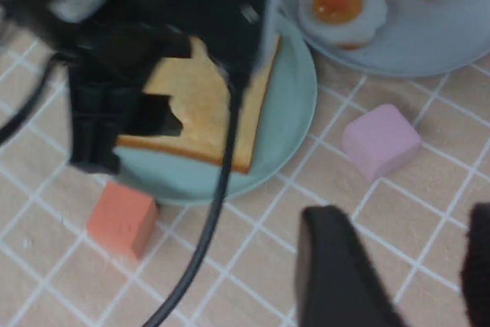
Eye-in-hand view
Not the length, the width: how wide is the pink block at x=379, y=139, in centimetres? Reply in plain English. The width across the pink block at x=379, y=139 works out to 4.7 cm.
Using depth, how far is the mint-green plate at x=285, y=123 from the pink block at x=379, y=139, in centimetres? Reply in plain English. A straight line from the mint-green plate at x=285, y=123 to the pink block at x=379, y=139 would be 7.1 cm long.
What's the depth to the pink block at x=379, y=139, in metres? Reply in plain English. The pink block at x=379, y=139 appears at a camera distance of 0.398 m.
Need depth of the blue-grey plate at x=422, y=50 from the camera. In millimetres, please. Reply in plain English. The blue-grey plate at x=422, y=50 is at a depth of 461 mm.
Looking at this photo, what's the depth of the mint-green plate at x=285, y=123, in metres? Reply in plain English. The mint-green plate at x=285, y=123 lies at roughly 0.444 m from the camera.
